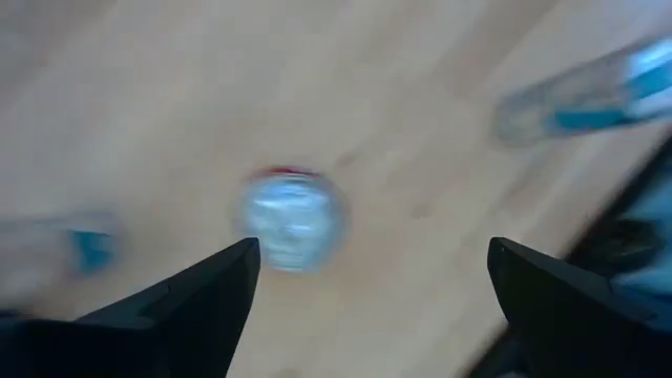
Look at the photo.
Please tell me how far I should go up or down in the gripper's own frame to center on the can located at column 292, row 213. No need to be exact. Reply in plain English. It's 7 cm down.
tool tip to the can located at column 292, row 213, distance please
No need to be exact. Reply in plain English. Something like 21 cm.
